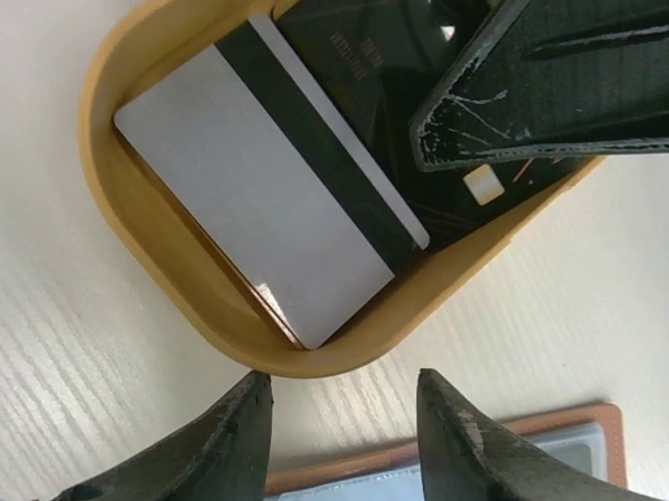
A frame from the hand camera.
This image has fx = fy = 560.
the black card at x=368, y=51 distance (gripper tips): 4 in
